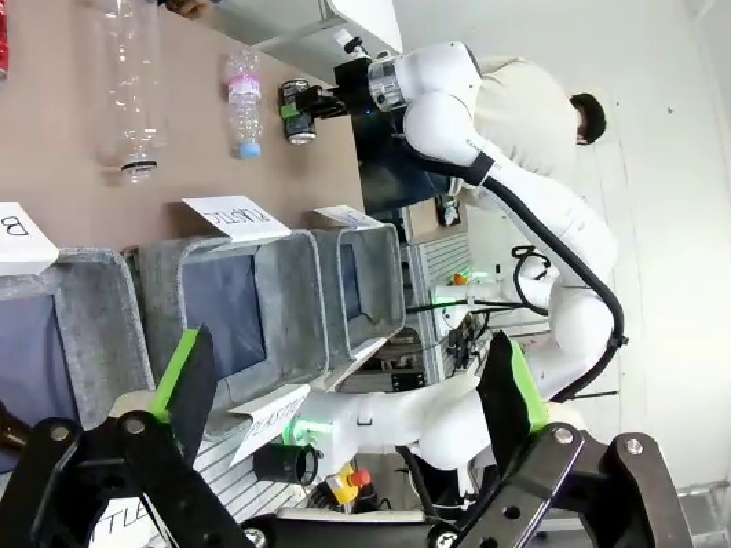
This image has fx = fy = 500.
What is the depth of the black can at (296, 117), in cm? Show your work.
Actual span ≈ 11.8 cm
Edge pixels: (291, 79), (300, 143)
Span in the image = √((300 − 291)² + (143 − 79)²) = 65 px
Distance = focal length × actual span ÷ span in the image = 500 × 11.8 ÷ 65 = 90.8 cm
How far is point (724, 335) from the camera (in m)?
1.977
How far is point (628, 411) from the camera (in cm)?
228.6
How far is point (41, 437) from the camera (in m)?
0.092
